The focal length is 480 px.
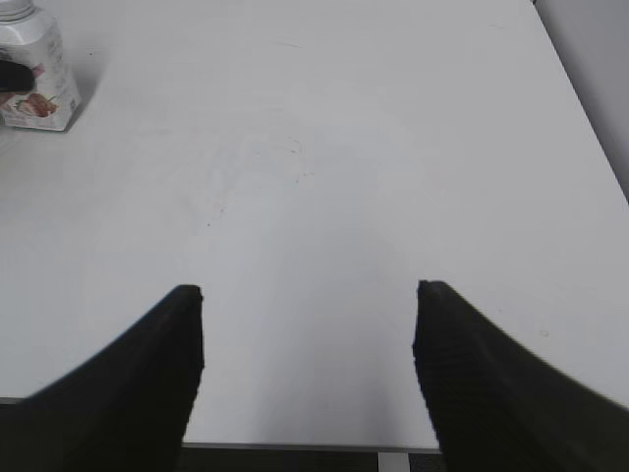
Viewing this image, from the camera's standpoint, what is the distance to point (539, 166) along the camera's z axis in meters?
0.491

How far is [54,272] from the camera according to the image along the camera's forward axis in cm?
39.4

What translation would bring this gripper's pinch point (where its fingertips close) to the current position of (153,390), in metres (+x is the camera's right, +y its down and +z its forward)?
(-0.028, 0.005, -0.034)

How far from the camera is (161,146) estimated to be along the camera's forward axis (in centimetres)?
48.5

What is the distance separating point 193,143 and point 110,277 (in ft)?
0.533

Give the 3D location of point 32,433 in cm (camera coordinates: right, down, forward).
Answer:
(-3.7, 2.8, 6.4)

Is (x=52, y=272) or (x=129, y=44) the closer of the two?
(x=52, y=272)

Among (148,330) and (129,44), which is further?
(129,44)

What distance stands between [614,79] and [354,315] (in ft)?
1.394

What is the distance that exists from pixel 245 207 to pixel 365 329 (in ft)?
0.513

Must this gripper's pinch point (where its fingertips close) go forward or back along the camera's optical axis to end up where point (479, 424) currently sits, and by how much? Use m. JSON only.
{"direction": "back", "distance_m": 0.037}

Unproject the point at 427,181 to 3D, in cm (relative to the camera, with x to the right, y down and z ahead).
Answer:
(10.8, -3.6, 47.2)

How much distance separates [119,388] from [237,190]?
1.265 feet

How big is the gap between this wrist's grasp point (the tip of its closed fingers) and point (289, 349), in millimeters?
254

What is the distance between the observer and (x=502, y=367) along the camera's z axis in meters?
0.081

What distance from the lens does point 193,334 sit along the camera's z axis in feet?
0.359

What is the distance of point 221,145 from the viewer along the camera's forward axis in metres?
0.490

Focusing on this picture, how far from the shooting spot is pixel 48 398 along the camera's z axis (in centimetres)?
7.3

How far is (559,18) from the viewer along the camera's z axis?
0.657 meters

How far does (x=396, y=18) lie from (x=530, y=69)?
184 millimetres

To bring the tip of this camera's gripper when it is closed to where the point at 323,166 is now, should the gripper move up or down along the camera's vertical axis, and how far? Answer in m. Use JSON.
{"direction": "up", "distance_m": 0.077}

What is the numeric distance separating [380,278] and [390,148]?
0.156m

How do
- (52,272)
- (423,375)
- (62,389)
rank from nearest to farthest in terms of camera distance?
(62,389) < (423,375) < (52,272)

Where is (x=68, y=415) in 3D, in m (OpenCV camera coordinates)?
(-0.035, 0.028, 0.068)

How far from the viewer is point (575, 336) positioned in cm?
38.0

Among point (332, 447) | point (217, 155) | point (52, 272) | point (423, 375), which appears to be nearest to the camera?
point (423, 375)
